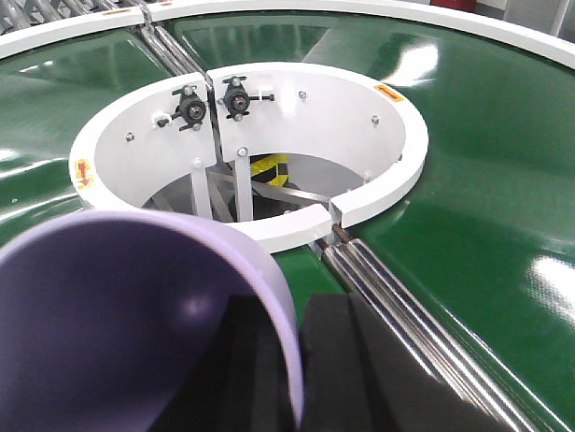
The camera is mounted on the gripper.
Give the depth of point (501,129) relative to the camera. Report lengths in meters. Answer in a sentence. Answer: Measured from the camera, point (501,129) is 0.907 m away.
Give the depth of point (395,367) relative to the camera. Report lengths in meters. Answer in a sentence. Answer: Measured from the camera, point (395,367) is 0.086 m away.
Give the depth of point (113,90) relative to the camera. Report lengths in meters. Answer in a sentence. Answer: Measured from the camera, point (113,90) is 1.060 m away.
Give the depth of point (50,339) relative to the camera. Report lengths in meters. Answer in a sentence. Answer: Measured from the camera, point (50,339) is 0.140 m away.
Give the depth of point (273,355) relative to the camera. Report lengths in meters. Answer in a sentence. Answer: Measured from the camera, point (273,355) is 0.095 m away.
